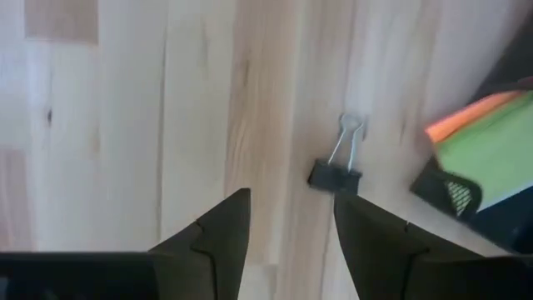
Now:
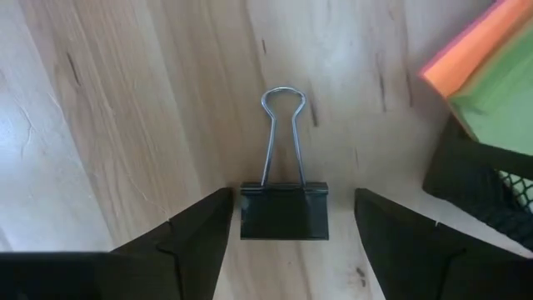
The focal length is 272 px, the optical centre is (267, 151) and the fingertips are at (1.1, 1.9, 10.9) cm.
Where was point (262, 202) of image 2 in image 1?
[328, 169]
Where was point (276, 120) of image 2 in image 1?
[345, 131]
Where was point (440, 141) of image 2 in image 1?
[425, 166]
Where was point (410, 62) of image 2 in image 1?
[420, 121]
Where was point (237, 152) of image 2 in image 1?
[319, 142]
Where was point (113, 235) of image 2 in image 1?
[227, 172]
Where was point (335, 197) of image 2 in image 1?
[363, 182]
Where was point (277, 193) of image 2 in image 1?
[334, 169]
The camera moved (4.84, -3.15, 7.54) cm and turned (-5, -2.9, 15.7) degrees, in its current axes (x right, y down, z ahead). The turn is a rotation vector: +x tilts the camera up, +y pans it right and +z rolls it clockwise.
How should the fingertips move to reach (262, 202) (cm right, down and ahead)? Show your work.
Match in image 1: (328, 169)
Lens distortion: small
Corrected for the turn = (328, 169) rotated by (5, 2.9, -15.7) degrees = (342, 126)
Parallax in x = 342 - 262 = 80 px
Pixels from centre = 342 - 267 = 75 px
Depth = (focal length * move right - pixels from centre * move ahead) / parallax = (272 * 4.84 - 75 * 7.54) / 80 = (1316.48 - 565.5) / 80 = 750.98 / 80 = 9.4 cm
Right of the camera = (x - centre x) * depth / focal length = (262 - 267) * 9.4 / 272 = -0.2 cm
Down from the camera = (y - centre y) * depth / focal length = (202 - 151) * 9.4 / 272 = 1.8 cm
Offset = (right, down, depth) - fingertips = (-0.2, 1.8, 9.4) - (1.1, 1.9, 10.9) = (-1.3, -0.1, -1.5) cm
Is that point where the fingertips would close? yes
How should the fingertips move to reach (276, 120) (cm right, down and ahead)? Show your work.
Match in image 1: (345, 131)
Lens distortion: small
Corrected for the turn = (345, 131) rotated by (5, 2.9, -15.7) degrees = (349, 84)
Parallax in x = 349 - 276 = 73 px
Pixels from centre = 349 - 267 = 82 px
Depth = (focal length * move right - pixels from centre * move ahead) / parallax = (272 * 4.84 - 82 * 7.54) / 73 = (1316.48 - 618.28) / 73 = 698.2 / 73 = 9.6 cm
Right of the camera = (x - centre x) * depth / focal length = (276 - 267) * 9.6 / 272 = 0.3 cm
Down from the camera = (y - centre y) * depth / focal length = (120 - 151) * 9.6 / 272 = -1.1 cm
Offset = (right, down, depth) - fingertips = (0.3, -1.1, 9.6) - (1.1, 1.9, 10.9) = (-0.8, -3.0, -1.3) cm
Is that point where the fingertips would close? no
